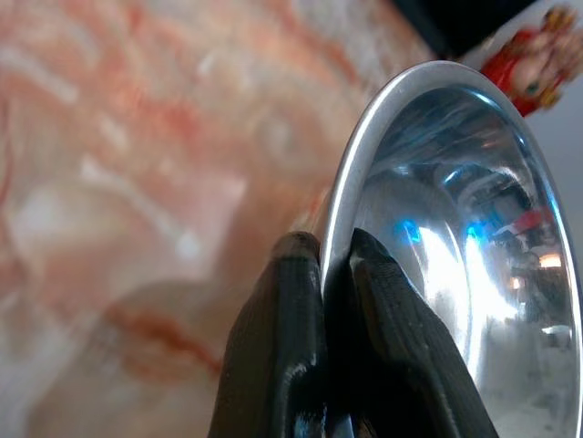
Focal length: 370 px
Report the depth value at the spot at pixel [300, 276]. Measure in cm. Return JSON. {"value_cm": 6.8}
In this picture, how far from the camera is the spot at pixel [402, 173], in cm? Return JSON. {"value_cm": 15.5}
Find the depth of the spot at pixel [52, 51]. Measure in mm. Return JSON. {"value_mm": 199}
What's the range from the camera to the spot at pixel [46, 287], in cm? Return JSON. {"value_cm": 14.9}
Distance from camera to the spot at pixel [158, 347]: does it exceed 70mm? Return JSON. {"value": true}
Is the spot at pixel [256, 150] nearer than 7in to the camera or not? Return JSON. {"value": false}
